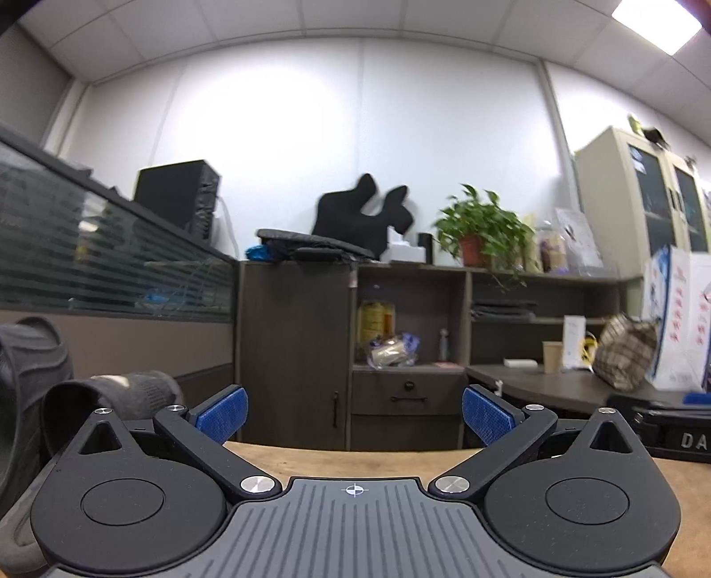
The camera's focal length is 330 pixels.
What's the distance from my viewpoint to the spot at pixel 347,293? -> 1.12 meters
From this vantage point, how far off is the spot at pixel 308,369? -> 1.12 meters
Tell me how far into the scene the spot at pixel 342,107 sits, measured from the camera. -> 1.55 meters
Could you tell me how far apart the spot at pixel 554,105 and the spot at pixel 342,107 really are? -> 1.33 meters
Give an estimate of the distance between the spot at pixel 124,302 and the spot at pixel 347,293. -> 0.72 meters
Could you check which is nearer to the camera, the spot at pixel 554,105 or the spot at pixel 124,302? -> The spot at pixel 124,302
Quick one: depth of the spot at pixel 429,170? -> 1.52 meters
